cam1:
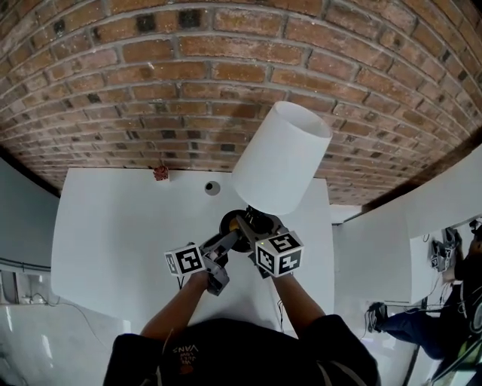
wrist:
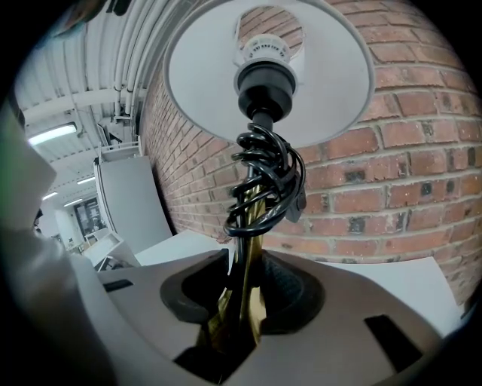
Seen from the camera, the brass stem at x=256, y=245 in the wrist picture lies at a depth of eighty-six millimetres.
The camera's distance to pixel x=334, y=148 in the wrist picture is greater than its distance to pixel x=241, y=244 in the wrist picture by ninety-eight millimetres.
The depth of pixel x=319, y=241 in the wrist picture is two hundred forty-eight millimetres.
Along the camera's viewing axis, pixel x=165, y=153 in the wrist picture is seven hundred sixty-nine millimetres out.
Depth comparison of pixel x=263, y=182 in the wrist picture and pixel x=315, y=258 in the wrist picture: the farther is pixel x=315, y=258 in the wrist picture.
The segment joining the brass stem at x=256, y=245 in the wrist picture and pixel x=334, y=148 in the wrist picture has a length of two hundred thirty-seven millimetres.
